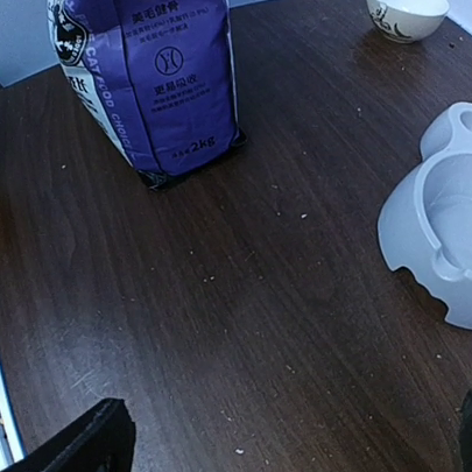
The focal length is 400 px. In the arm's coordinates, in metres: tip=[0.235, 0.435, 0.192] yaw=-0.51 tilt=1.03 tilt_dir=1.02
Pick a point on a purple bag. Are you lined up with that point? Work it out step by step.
Purple bag: at (138, 6)
Going straight down, the gripper lands at: (281, 446)
Gap right in the image ≈ -0.100 m
Gap up in the image ≈ 0.233 m
Image right, in the arm's axes = (cos(yaw), sin(yaw)) = (cos(-0.51), sin(-0.51)) = (0.873, -0.488)
Image up, in the arm's axes = (-sin(yaw), cos(yaw)) = (0.488, 0.873)
Move = gap right · image right + gap up · image up = -0.100 · (0.873, -0.488) + 0.233 · (0.488, 0.873) = (0.026, 0.252) m
New position = tip + move = (0.235, 0.435) + (0.026, 0.252) = (0.261, 0.687) m
Distance to move = √(0.026² + 0.252²) = 0.253 m
Lined up (within 0.02 m)? 0.253 ≥ 0.02, so no
